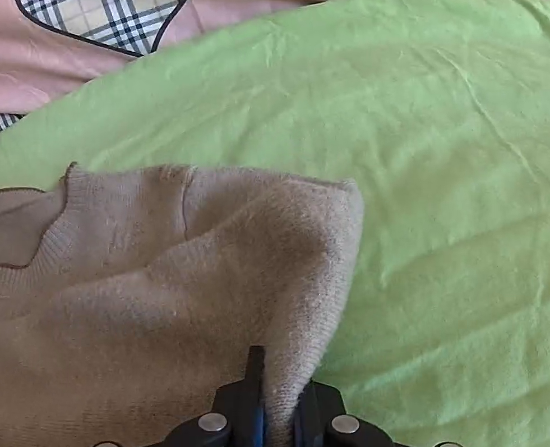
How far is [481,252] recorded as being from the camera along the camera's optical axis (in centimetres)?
12.6

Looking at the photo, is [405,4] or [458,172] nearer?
[458,172]

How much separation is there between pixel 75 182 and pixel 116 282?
0.362ft

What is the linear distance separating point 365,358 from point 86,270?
0.164 m

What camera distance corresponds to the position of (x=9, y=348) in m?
0.157

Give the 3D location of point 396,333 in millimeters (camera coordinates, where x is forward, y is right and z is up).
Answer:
(115, 44, -39)

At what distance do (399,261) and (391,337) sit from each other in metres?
0.033

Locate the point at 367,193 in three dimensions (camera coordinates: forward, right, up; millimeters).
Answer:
(163, 44, 15)

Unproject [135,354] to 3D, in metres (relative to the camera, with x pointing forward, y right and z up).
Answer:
(0.129, -0.059, -0.054)

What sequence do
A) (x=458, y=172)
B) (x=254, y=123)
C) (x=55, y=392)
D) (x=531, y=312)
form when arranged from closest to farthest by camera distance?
(x=531, y=312), (x=55, y=392), (x=458, y=172), (x=254, y=123)

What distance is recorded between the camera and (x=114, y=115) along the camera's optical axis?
0.285 metres

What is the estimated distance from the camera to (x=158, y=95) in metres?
0.281

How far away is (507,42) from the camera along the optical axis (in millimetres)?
230

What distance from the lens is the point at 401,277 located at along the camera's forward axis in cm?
13.0

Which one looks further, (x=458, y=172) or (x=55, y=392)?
(x=458, y=172)

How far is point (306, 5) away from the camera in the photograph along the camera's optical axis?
29.7 centimetres

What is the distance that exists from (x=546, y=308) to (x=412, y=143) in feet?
0.367

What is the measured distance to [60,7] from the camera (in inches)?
10.26

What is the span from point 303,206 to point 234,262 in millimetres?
35

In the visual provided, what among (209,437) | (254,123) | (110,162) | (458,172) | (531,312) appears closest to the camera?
(209,437)

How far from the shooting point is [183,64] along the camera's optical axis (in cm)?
29.3

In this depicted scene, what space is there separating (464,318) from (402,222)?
52 mm

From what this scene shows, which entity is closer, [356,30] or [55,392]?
[55,392]
